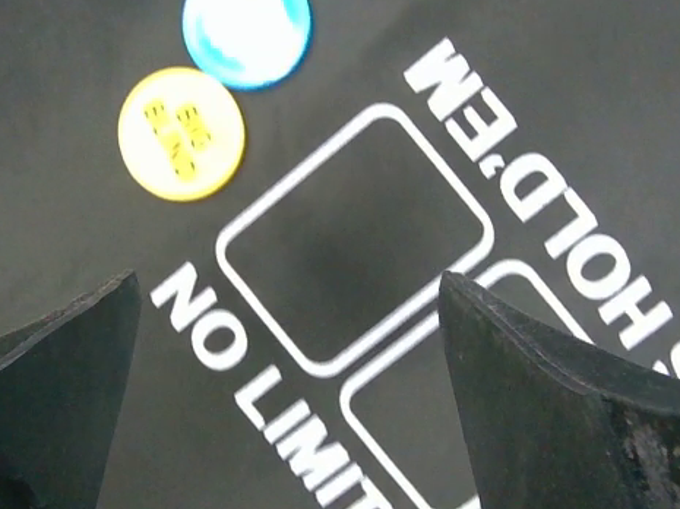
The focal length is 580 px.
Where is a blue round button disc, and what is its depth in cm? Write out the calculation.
Pixel: (247, 8)
Opposite edges: (183, 21), (310, 21)
Apparent size = 310 - 183 = 127 px
Physical size ≈ 5.0 cm
Depth = focal length * physical size / apparent size = 580 * 5.0 / 127 = 22.8 cm
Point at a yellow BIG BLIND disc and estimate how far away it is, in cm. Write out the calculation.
Pixel: (182, 127)
Opposite edges: (182, 68), (182, 201)
Apparent size = 201 - 68 = 133 px
Physical size ≈ 5.2 cm
Depth = focal length * physical size / apparent size = 580 * 5.2 / 133 = 22.7 cm
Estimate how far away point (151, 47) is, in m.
0.23
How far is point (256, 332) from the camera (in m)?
0.23
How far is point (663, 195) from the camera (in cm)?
21.6
